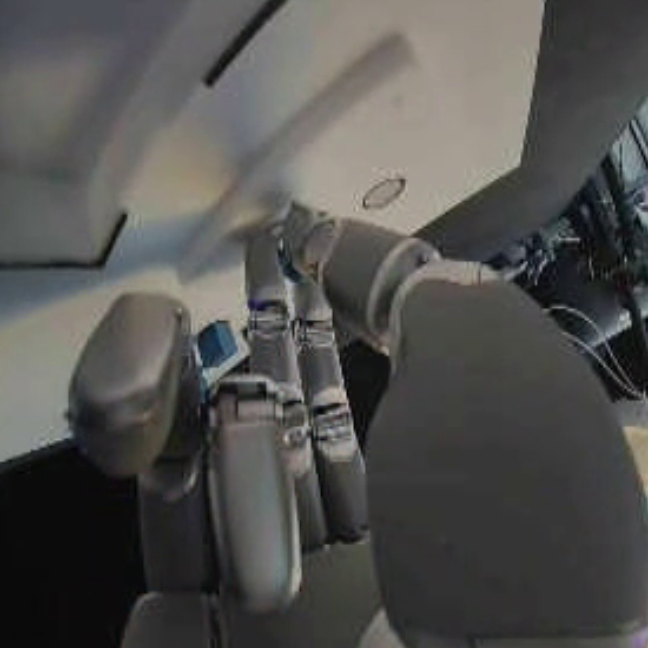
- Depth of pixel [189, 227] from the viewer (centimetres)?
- 11.0 cm
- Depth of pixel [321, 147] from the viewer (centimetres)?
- 9.7 cm
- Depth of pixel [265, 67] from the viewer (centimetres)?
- 7.0 cm
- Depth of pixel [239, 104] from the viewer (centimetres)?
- 7.7 cm
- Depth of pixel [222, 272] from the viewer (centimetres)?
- 14.1 cm
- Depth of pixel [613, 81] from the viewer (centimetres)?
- 12.3 cm
